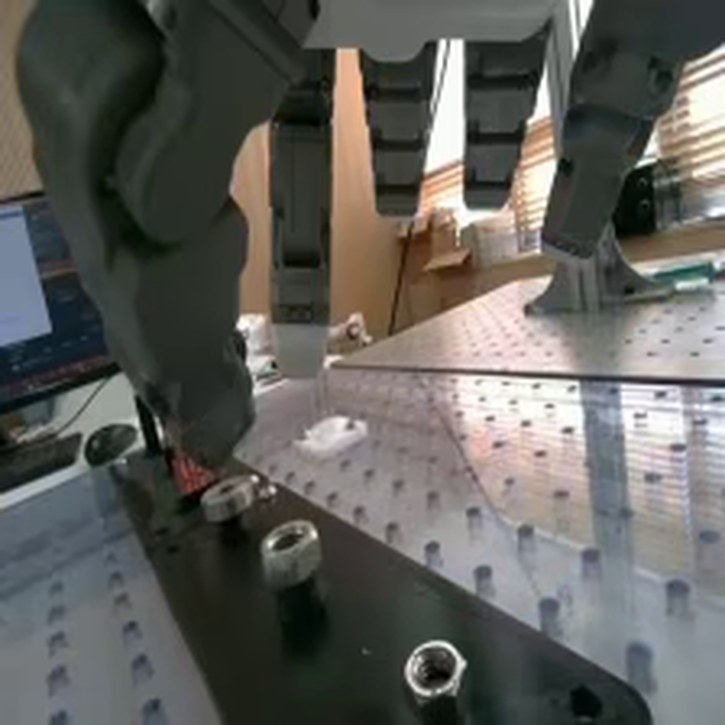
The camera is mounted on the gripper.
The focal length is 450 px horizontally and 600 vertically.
If the large monitor @ (50,334) stays put and the smaller nut @ (292,551) is nudged so they touch, which way is the smaller nut @ (292,551) nudged, left or right, as the camera sees it? Left.
If pixels are streamed from the bottom row upward, does the smaller nut @ (292,551) arrive after the large monitor @ (50,334)? No.
From the camera's view, which side of the large monitor @ (50,334) should I push, right or left, to slide it away from the smaller nut @ (292,551)? Right.
If the large monitor @ (50,334) and the smaller nut @ (292,551) swapped places, would the large monitor @ (50,334) look smaller to the camera afterward? No.
